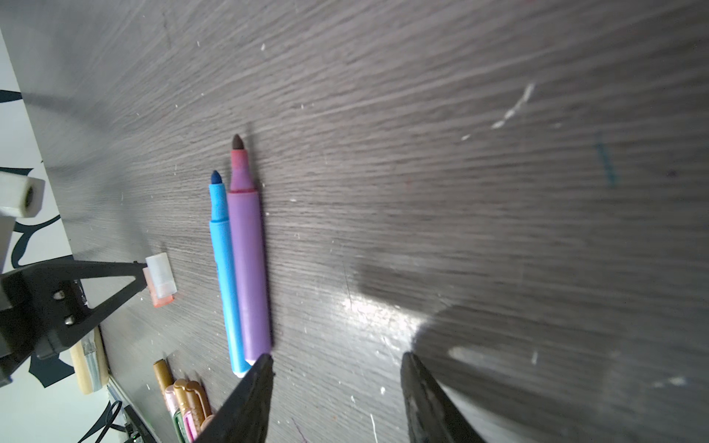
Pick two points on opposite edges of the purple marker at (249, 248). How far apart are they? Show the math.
Physical size ≈ 1.5 cm
Opposite edges: (233, 250), (263, 247)
Apparent size = √((263 - 233)² + (250 - 247)²) = 30 px
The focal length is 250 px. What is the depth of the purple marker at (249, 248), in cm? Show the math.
Depth = focal length · physical size / apparent size = 250 · 1.5 / 30 = 12.5 cm
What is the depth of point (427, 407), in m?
0.069
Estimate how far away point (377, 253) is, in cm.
9.8
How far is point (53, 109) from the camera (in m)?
0.356
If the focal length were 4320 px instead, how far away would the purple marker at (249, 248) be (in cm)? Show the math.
Depth = focal length · physical size / apparent size = 4320 · 1.5 / 30 = 216.0 cm
